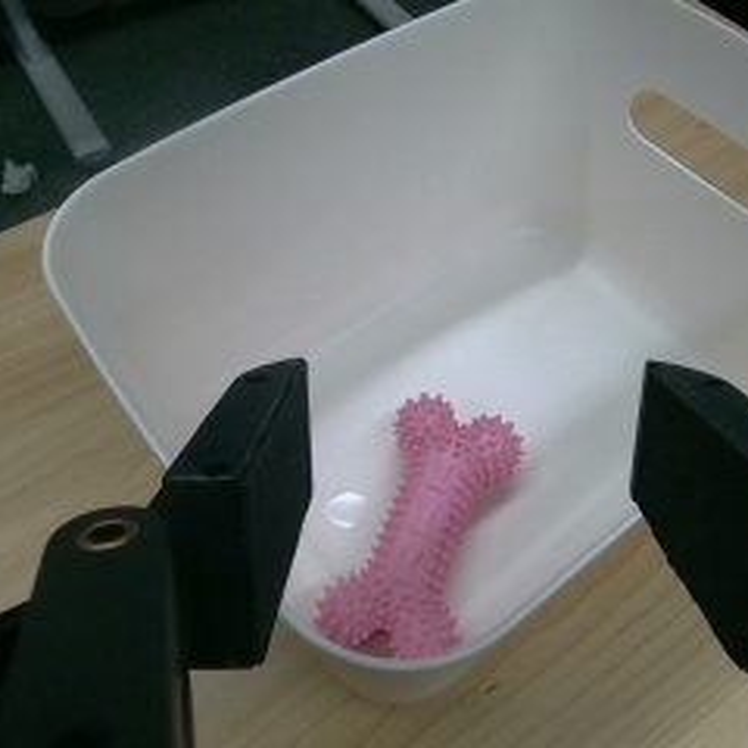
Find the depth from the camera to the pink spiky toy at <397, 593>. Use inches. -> 10.3 inches
